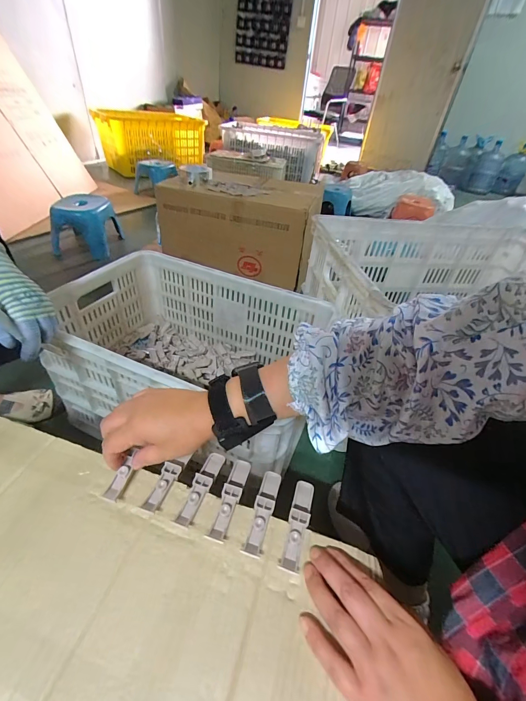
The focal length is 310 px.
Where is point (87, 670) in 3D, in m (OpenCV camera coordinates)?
(-0.134, 0.245, 0.236)

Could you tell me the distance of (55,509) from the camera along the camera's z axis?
1.048 feet

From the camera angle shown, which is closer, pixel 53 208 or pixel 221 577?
pixel 221 577

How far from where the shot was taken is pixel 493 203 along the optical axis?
1311 mm

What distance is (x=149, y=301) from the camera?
34.91 inches

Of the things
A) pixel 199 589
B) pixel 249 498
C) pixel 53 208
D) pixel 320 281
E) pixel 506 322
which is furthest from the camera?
pixel 53 208

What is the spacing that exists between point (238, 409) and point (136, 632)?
19.9cm

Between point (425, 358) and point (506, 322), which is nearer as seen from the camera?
point (506, 322)

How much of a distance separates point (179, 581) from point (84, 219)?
59.51 inches

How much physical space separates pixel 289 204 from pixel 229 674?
1177 mm

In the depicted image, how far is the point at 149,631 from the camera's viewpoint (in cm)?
25.6

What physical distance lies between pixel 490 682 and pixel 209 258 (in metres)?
1.362

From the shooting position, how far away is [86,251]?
61.43 inches

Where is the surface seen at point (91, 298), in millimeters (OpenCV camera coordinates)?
(-382, -117, 686)

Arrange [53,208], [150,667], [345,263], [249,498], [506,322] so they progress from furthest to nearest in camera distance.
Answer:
1. [53,208]
2. [345,263]
3. [249,498]
4. [150,667]
5. [506,322]

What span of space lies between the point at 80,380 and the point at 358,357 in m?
0.517

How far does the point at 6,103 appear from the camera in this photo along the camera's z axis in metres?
1.698

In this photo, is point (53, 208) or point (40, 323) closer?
point (40, 323)

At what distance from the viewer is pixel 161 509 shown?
1.087 feet

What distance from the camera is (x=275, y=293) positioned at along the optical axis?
69.9 centimetres

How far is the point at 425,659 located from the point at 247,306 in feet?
2.093

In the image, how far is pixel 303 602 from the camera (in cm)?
28.1

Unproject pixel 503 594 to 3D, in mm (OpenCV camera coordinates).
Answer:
(217, 220, 279)
